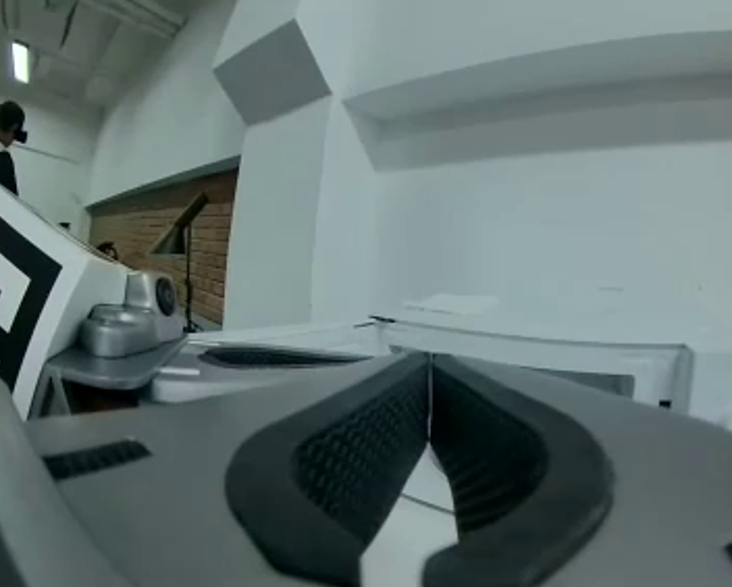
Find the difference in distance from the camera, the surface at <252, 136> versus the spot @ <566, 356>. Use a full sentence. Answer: How much farther the surface at <252, 136> is than the spot @ <566, 356> from the camera: 626 mm.
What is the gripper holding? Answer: The gripper isn't holding anything.
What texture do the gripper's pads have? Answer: The dark pads have a bumpy, ridged texture.
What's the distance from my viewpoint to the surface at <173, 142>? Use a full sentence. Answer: The distance from the camera to the surface at <173, 142> is 1556 mm.
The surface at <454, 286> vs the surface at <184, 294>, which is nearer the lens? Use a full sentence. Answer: Checking the surface at <454, 286> against the surface at <184, 294>, the one with less depth is the surface at <454, 286>.
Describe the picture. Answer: A gripper with dark, textured finger pads is in front of a white wall, with grey equipment, a lamp, a brick wall section and a person in the background on the left.
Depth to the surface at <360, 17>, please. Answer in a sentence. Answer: The distance between the camera and the surface at <360, 17> comes out to 655 mm.
